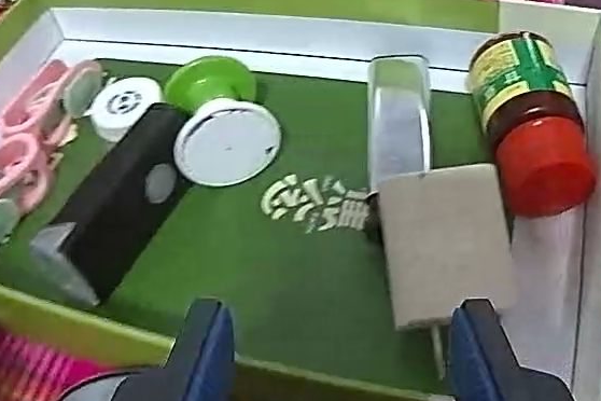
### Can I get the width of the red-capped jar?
29 mm.

